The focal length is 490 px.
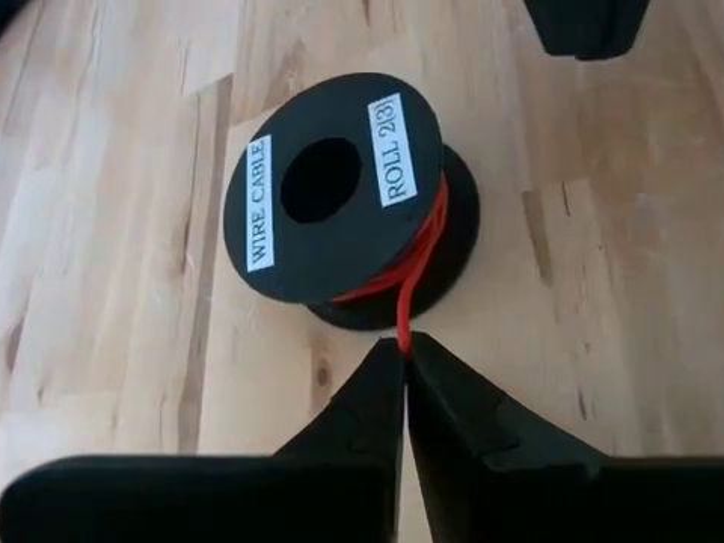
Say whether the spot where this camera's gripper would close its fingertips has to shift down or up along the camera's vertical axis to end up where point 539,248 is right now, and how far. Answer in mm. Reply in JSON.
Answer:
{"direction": "up", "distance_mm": 27}

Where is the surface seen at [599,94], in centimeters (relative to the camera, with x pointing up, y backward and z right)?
(5.0, -13.8, 6.7)

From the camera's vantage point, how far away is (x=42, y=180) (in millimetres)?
295

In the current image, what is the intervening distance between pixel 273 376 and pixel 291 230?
0.187ft

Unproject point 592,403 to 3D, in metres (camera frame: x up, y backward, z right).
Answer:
(-0.031, -0.115, 0.054)

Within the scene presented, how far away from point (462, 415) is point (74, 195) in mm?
271

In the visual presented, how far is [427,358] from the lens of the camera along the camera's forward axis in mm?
91

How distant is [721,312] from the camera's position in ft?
0.354

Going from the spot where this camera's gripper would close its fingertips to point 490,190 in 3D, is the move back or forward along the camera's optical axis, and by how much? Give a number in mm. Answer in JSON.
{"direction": "forward", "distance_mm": 36}

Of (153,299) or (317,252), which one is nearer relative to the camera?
(317,252)

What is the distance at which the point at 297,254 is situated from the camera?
127mm

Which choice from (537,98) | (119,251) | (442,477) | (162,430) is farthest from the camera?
(119,251)

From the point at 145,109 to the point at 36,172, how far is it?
99 mm

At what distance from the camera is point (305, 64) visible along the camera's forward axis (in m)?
0.207

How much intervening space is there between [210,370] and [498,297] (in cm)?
10.6

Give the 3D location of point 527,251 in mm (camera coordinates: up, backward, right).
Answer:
(6, -134, 45)

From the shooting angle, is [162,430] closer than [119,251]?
Yes

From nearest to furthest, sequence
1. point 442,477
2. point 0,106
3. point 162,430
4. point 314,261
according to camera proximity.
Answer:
point 442,477, point 314,261, point 162,430, point 0,106

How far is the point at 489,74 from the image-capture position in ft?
0.522

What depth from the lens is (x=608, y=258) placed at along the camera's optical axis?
12.3 centimetres

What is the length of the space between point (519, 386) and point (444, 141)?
0.266ft

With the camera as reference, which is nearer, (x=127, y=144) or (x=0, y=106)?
(x=127, y=144)

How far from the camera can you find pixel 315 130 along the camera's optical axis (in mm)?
139

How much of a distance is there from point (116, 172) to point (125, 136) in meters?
0.022

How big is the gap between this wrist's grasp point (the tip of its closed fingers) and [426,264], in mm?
39

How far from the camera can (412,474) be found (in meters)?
0.129

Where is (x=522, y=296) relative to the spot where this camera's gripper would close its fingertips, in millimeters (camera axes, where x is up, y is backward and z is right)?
(14, -22, 33)
